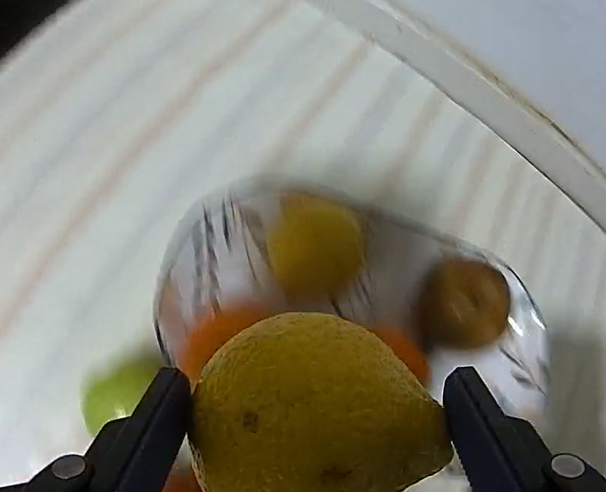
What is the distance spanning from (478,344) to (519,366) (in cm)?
7.4

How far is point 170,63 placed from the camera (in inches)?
12.84

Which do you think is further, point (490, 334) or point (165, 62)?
point (165, 62)

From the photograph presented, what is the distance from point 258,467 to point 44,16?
1.245ft

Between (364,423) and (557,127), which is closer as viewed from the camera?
(364,423)

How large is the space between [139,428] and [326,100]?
316 millimetres

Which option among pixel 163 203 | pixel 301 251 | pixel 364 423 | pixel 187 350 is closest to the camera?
pixel 364 423

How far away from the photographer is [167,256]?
28.5cm

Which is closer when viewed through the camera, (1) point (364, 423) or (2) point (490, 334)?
(1) point (364, 423)

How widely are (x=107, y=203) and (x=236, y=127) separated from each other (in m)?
0.11

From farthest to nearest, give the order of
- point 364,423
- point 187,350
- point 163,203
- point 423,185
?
point 423,185 > point 163,203 > point 187,350 > point 364,423

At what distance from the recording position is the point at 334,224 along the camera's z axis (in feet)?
0.85

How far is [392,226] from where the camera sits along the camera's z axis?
311 millimetres

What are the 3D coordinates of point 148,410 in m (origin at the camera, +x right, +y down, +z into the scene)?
(-0.032, 0.034, 0.089)

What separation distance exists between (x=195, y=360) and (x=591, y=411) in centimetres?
35.4

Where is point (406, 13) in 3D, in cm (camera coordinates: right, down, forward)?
(8.8, -20.1, 35.9)

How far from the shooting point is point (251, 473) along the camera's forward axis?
0.292ft

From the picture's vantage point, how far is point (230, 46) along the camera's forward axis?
13.61 inches

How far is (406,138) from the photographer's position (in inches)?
14.48

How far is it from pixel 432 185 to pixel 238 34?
201mm

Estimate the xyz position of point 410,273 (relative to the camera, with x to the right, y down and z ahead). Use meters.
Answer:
(0.076, 0.019, 0.321)

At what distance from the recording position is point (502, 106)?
1.234 ft

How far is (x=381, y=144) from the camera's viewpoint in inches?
14.11
